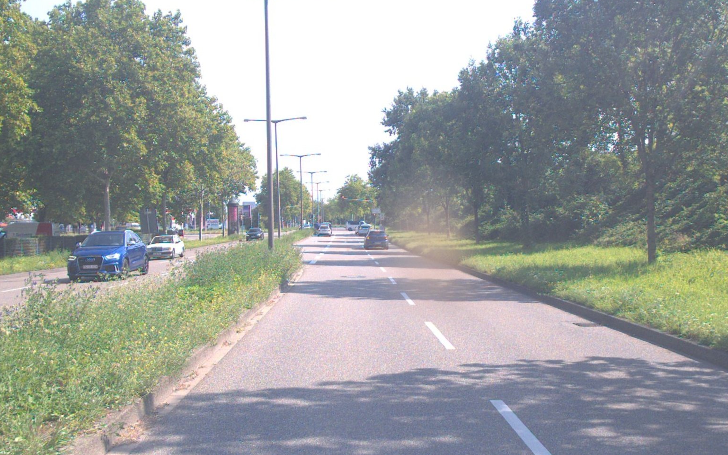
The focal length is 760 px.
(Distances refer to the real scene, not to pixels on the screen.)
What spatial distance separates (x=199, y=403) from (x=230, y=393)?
1.52 feet

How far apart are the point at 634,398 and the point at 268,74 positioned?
23.7m

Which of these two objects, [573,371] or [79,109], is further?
[79,109]

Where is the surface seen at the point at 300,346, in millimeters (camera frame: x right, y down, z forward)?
(-818, 1466, 9841)

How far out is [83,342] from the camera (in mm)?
7013

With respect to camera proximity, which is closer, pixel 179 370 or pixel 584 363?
pixel 179 370

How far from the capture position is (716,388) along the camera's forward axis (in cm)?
773

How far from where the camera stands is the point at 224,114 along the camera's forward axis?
61.7m

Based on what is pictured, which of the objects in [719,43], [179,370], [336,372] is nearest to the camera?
[179,370]

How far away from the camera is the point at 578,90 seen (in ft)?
68.4

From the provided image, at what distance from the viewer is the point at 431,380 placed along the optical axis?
25.4ft

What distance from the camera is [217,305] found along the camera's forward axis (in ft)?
37.2

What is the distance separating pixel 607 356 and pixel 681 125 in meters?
12.4

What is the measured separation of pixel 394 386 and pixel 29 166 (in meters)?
39.0

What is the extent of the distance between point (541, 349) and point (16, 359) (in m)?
6.45

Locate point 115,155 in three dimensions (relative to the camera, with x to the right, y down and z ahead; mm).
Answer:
(-15336, -4236, 46745)

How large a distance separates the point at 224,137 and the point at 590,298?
49.1 meters

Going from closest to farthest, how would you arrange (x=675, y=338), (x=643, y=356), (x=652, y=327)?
(x=643, y=356)
(x=675, y=338)
(x=652, y=327)

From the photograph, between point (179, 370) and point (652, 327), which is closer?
point (179, 370)

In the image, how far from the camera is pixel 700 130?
1947 centimetres

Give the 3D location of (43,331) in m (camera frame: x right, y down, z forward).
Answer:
(-2.79, 0.86, 6.60)

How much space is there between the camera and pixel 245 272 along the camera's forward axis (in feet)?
52.3

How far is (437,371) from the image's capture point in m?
8.30
